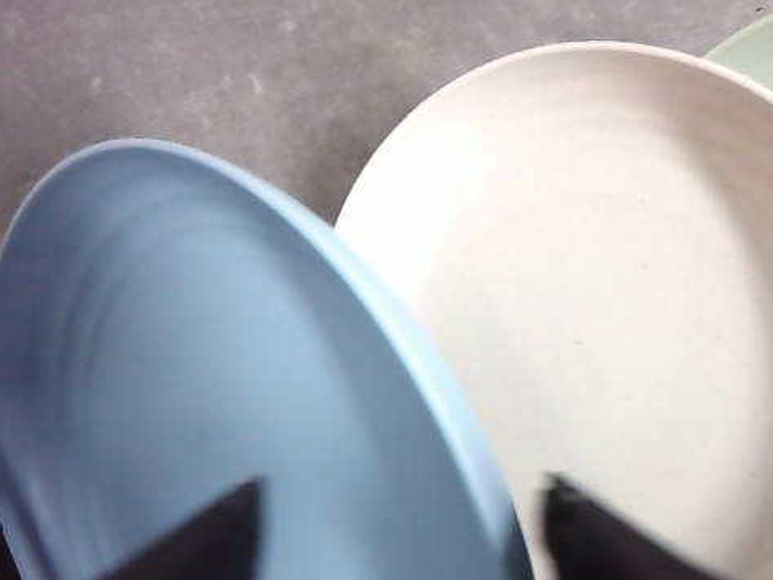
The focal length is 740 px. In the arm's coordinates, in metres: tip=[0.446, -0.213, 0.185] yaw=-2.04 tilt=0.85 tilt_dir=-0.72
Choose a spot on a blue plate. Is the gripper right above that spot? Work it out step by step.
Blue plate: pixel (195, 384)
Going straight down, the gripper lands at: (374, 526)
Gap right in the image ≈ -0.040 m
Gap up in the image ≈ 0.040 m
Image right, in the arm's axes = (cos(yaw), sin(yaw)) = (cos(-2.04), sin(-2.04)) = (-0.452, -0.892)
Image up, in the arm's axes = (-sin(yaw), cos(yaw)) = (0.892, -0.452)
Move = gap right × image right + gap up × image up = -0.040 × (-0.452, -0.892) + 0.040 × (0.892, -0.452) = (0.054, 0.018) m
Target = tip + move = (0.446, -0.213) + (0.054, 0.018) = (0.500, -0.195) m
Length of the move = √(0.054² + 0.018²) = 0.057 m
Lined up (within 0.02 m)? 0.057 ≥ 0.02, so no
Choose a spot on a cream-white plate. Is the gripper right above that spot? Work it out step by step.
Cream-white plate: pixel (652, 317)
Going straight down, the gripper lands at: (374, 526)
Gap right in the image ≈ 0.094 m
Gap up in the image ≈ 0.076 m
Image right, in the arm's axes = (cos(yaw), sin(yaw)) = (cos(-2.04), sin(-2.04)) = (-0.452, -0.892)
Image up, in the arm's axes = (-sin(yaw), cos(yaw)) = (0.892, -0.452)
Move = gap right × image right + gap up × image up = 0.094 × (-0.452, -0.892) + 0.076 × (0.892, -0.452) = (0.025, -0.118) m
Target = tip + move = (0.446, -0.213) + (0.025, -0.118) = (0.471, -0.331) m
Length of the move = √(0.025² + (-0.118)²) = 0.121 m
Lined up (within 0.02 m)? 0.121 ≥ 0.02, so no
